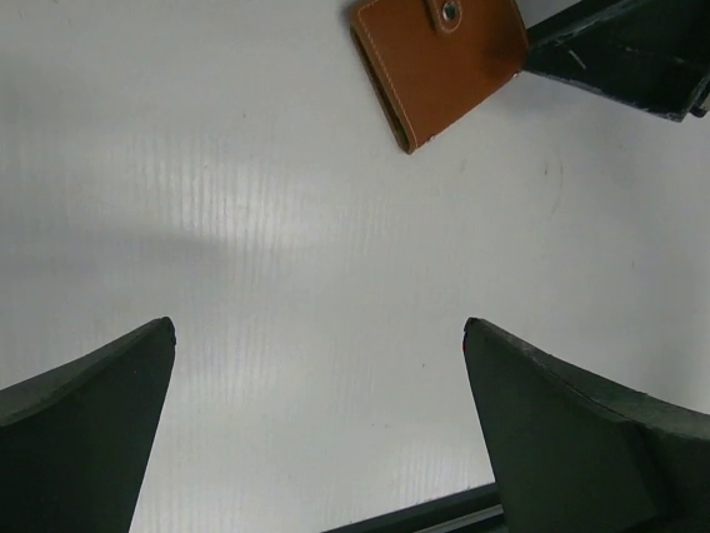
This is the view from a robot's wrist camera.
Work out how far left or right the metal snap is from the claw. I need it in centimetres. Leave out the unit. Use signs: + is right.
+6.7
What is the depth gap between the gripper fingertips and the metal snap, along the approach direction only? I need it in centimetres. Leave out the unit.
18.5
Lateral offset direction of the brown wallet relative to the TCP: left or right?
right
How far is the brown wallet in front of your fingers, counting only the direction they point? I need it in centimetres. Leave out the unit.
17.5
